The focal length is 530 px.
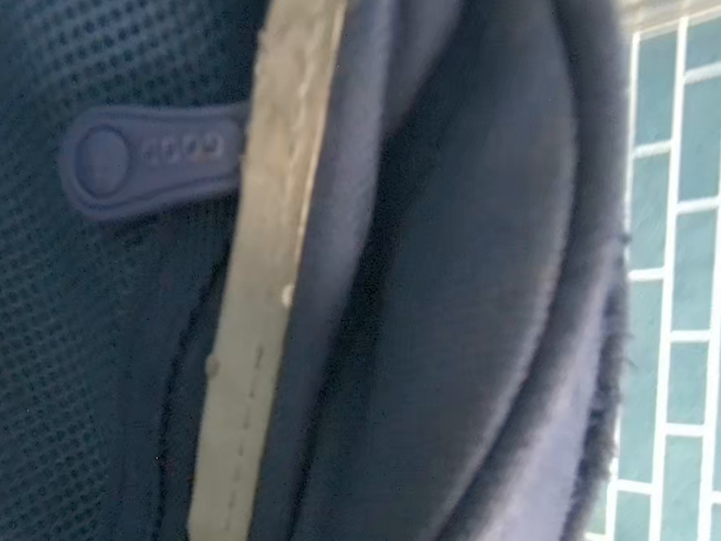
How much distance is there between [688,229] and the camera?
2.185ft

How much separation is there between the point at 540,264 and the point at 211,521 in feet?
0.192

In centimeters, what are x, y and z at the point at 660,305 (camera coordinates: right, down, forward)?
(32.7, 4.6, 66.6)

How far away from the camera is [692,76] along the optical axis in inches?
27.16

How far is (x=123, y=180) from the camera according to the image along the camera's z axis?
0.217 ft

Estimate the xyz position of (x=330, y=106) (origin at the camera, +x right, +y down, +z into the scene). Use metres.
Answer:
(-0.004, -0.016, 0.062)

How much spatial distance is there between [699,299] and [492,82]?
2.236 feet

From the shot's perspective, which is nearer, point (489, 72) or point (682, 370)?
point (489, 72)

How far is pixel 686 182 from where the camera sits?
26.63 inches

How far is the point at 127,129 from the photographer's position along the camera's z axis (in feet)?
0.215

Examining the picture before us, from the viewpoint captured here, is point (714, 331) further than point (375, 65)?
Yes

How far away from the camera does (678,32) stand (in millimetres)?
702

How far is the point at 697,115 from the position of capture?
682 mm

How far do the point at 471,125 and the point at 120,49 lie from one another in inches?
1.64

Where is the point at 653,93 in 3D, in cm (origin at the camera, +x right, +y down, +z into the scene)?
(31.2, -16.8, 70.5)

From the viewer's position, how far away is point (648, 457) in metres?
0.642

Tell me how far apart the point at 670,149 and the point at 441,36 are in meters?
0.705

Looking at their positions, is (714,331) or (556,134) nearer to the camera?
(556,134)

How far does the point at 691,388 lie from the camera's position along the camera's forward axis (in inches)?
25.08
